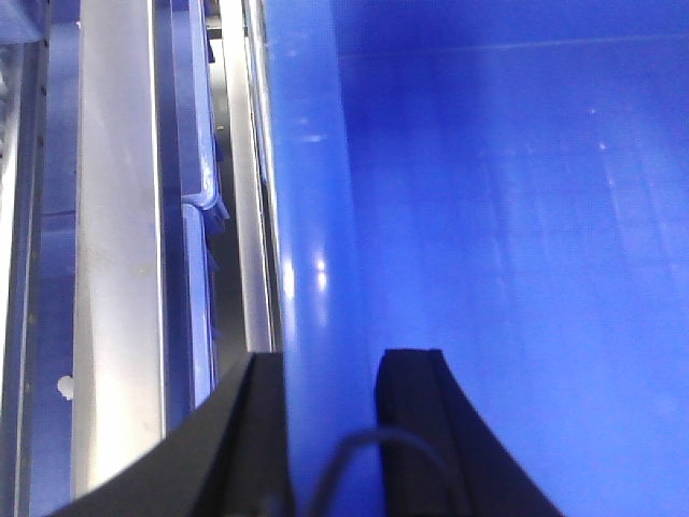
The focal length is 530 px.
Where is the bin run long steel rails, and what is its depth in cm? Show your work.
Location: (120, 215)
Edges: (78, 248), (159, 248)
Size in pixels = 159 - 78 = 81 px
Actual size ~ 3.7 cm
Distance = focal length * actual size / size in pixels = 530 * 3.7 / 81 = 24.2 cm
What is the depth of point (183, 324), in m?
0.259
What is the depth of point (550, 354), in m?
0.260
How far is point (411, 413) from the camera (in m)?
0.088
